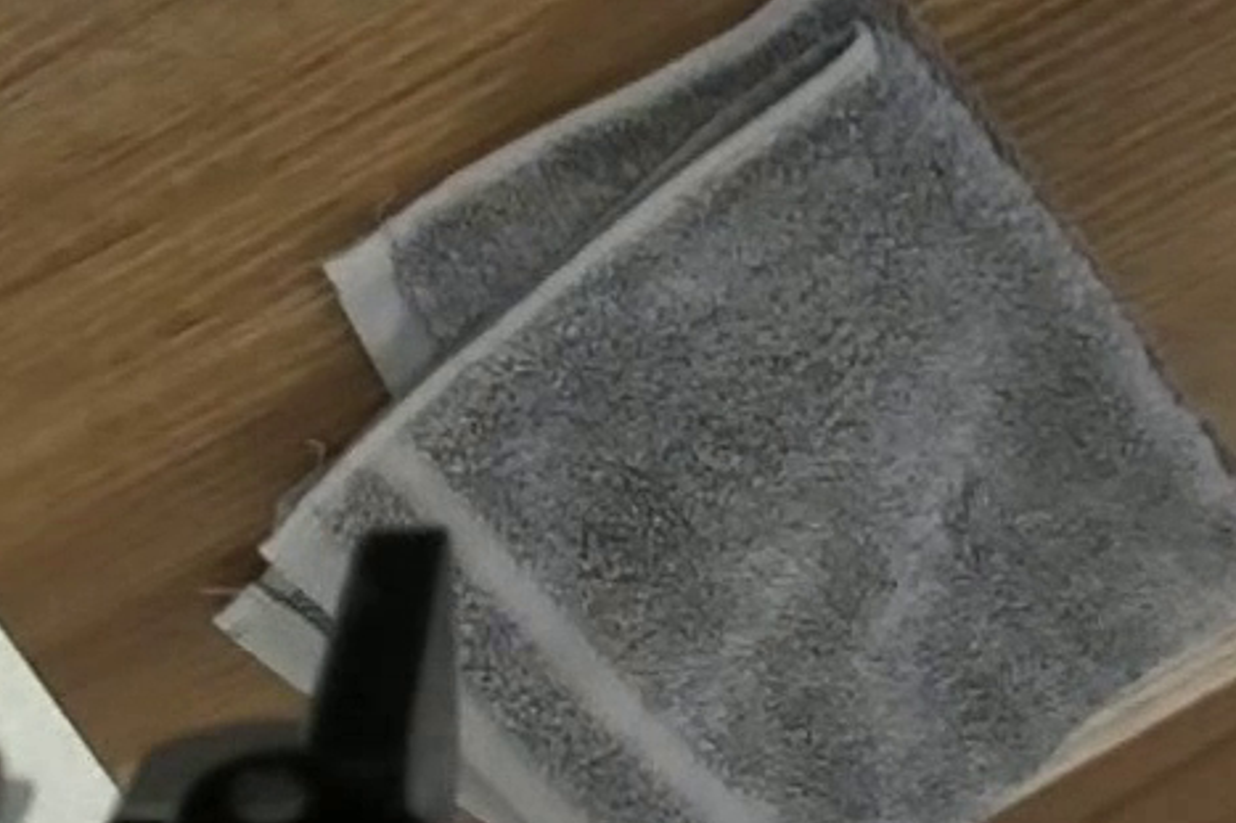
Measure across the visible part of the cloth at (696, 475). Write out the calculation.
Actual span ≈ 18.1 cm
Edges: (449, 182), (983, 815)
Span in pixels = sqrt((983 - 449)^2 + (815 - 182)^2) = 828 px
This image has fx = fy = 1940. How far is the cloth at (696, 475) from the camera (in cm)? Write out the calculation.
Depth = focal length * actual span / span in pixels = 1940 * 18.1 / 828 = 42.4 cm
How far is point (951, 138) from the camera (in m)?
0.369
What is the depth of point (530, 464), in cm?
40.7
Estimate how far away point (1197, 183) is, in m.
0.416
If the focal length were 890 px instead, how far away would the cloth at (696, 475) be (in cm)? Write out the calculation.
Depth = focal length * actual span / span in pixels = 890 * 18.1 / 828 = 19.5 cm
